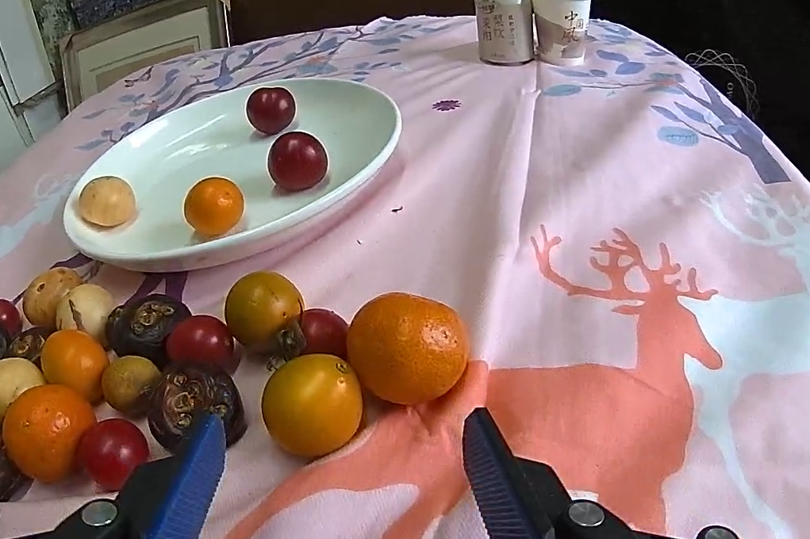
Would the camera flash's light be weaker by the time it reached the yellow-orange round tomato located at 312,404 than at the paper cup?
no

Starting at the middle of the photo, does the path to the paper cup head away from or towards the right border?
towards

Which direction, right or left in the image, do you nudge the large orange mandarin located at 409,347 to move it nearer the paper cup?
right

